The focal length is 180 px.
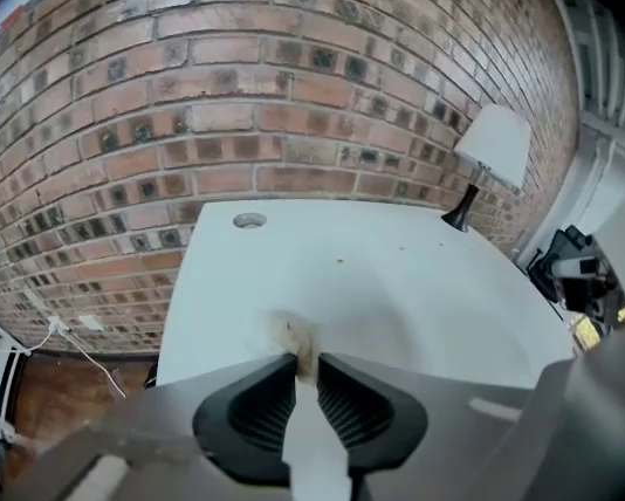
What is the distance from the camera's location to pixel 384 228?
35.3 centimetres

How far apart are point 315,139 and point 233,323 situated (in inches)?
14.27

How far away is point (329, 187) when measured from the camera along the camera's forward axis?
0.42 metres

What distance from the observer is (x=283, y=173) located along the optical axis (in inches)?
14.30

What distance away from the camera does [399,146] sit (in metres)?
0.40

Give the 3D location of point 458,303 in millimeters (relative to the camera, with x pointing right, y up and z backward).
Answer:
(216, -73, -215)

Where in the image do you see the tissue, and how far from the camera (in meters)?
[295, 334], 0.104 meters

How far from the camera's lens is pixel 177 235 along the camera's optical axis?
0.35 meters

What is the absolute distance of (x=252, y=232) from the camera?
27.0 cm

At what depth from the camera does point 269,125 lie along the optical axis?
29.7 cm

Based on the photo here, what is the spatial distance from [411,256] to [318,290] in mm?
190

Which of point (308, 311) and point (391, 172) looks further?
point (391, 172)

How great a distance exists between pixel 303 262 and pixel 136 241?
424 millimetres

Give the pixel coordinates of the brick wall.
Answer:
[272,79]

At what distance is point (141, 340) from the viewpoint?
50.3 cm

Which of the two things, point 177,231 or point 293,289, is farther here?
point 177,231

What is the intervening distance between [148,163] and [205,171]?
0.390ft

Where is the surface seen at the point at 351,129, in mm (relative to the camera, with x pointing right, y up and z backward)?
(86, 261, -344)

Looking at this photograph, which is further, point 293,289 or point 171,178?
point 171,178
